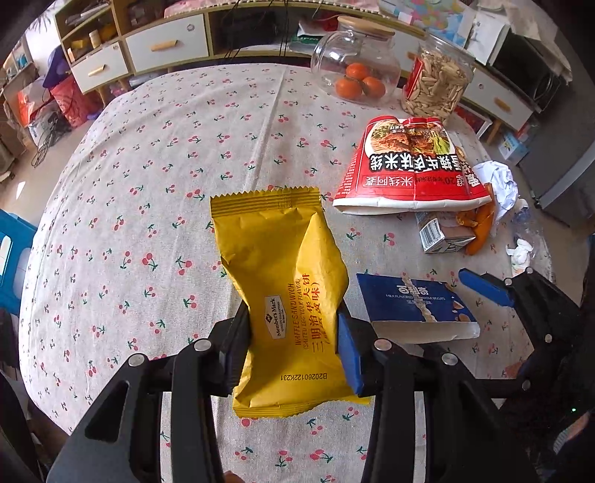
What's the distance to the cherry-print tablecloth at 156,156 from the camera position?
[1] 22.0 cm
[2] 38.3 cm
[1] 22.0 cm

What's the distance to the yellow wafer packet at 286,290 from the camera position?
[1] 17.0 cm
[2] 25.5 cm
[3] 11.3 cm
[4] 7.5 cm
[3] 11.3 cm

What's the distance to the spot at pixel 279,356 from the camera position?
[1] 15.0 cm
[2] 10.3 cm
[2] 10.3 cm

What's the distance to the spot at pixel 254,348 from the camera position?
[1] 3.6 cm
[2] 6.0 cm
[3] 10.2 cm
[3] 10.2 cm

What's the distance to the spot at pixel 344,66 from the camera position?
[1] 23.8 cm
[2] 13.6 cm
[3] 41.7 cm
[1] 23.8 cm

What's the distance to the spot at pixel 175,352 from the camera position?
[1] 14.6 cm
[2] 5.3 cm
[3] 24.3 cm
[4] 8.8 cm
[1] 14.6 cm

